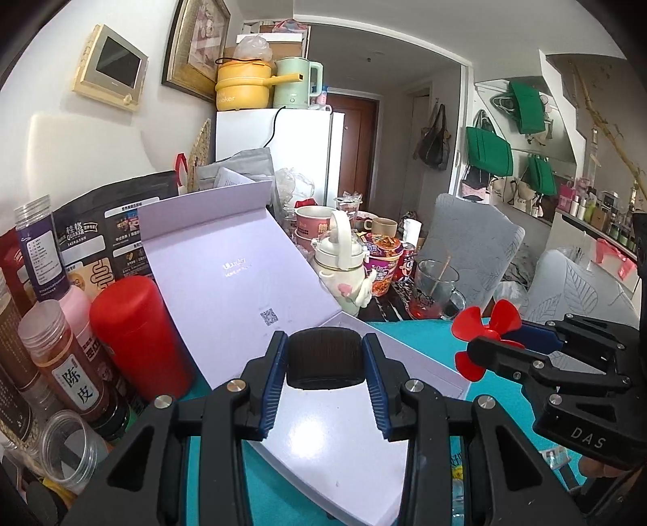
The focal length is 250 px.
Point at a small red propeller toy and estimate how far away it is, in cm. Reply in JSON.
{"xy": [468, 325], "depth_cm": 13.1}
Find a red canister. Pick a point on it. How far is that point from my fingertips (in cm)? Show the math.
Where the fingertips would meet: pixel (321, 338), depth ≈ 13.1 cm
Red canister: pixel (405, 271), depth ≈ 58.8 cm
Ahead = object depth − fingertip depth = 58.8 − 13.1 = 45.7 cm
Right of the fingertips ≈ 20.5 cm
Down from the fingertips ≈ -4.1 cm
Total distance = √(ahead² + right² + down²) = √(45.7² + 20.5² + (-4.1)²) = 50.3 cm
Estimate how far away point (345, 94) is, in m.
2.973
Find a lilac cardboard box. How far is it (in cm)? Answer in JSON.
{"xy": [232, 278], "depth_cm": 31.4}
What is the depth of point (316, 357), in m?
0.109
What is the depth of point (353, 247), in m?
0.385
